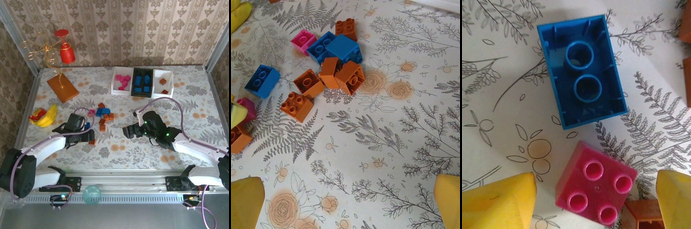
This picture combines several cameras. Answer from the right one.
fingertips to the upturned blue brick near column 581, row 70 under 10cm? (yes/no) yes
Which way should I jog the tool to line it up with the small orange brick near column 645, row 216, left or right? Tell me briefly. Right!
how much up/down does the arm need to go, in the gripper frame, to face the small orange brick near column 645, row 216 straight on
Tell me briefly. The small orange brick near column 645, row 216 is 1.9cm down.
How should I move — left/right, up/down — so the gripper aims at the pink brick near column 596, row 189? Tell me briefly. Go 0.0cm to the left and 0.2cm down.
